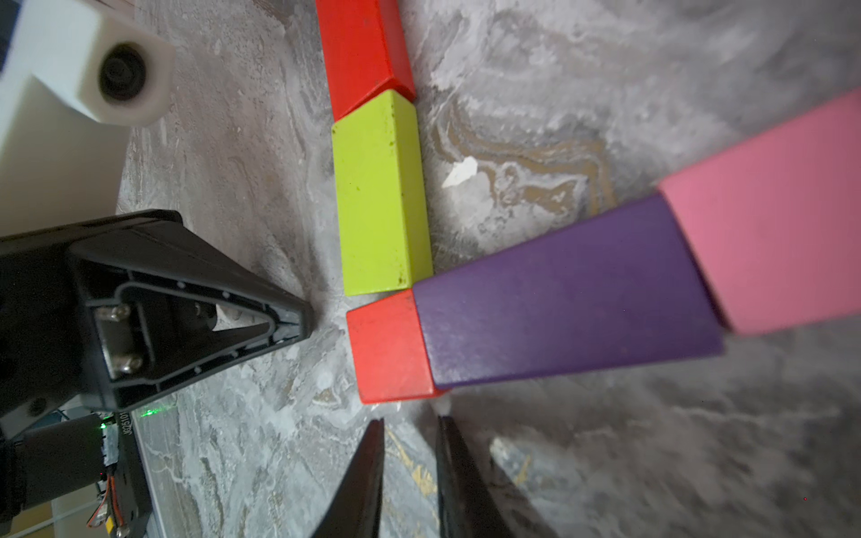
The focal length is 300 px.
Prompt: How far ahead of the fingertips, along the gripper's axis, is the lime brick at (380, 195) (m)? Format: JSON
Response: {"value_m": 0.033}

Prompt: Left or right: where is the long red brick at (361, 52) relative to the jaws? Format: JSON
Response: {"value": "left"}

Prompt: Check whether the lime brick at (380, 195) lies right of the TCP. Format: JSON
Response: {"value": false}

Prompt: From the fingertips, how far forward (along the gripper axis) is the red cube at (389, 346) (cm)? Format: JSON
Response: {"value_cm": 1.0}

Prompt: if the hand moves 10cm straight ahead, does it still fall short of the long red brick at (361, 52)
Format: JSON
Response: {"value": false}

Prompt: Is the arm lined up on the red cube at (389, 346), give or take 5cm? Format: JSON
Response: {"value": true}

